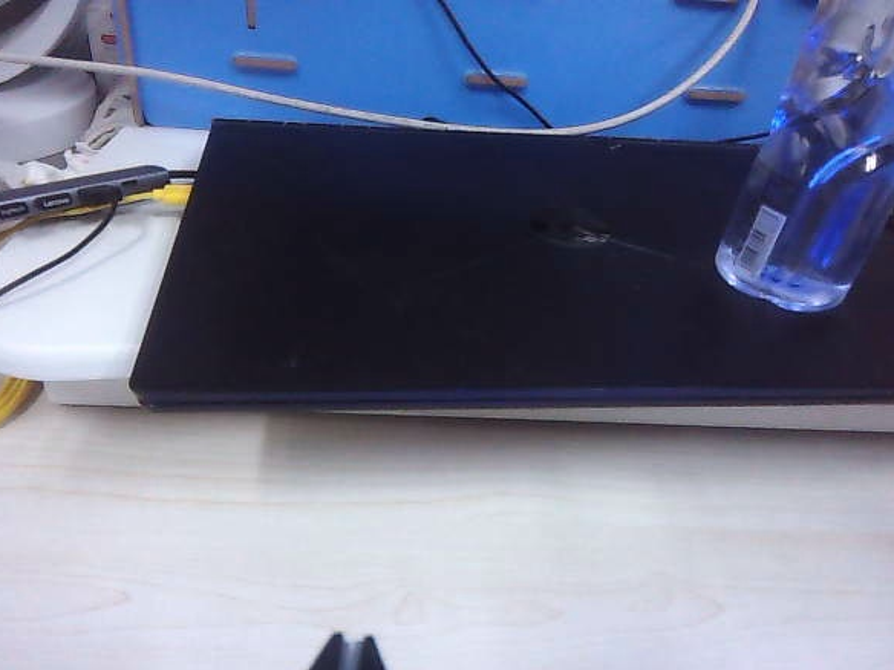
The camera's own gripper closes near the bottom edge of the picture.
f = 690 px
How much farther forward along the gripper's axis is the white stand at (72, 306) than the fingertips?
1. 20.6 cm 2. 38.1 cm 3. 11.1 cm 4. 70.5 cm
1

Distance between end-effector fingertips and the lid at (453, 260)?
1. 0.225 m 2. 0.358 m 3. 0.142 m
1

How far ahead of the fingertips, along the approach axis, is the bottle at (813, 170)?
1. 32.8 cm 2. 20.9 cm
2

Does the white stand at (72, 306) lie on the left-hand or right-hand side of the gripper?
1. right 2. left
2

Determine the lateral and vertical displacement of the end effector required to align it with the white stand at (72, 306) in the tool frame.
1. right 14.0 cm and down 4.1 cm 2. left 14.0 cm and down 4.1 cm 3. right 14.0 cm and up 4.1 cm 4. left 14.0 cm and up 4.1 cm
2

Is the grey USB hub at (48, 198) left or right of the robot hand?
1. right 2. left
2

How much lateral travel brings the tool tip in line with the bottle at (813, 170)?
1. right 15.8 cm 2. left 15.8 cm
1

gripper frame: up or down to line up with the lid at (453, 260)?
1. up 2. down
2

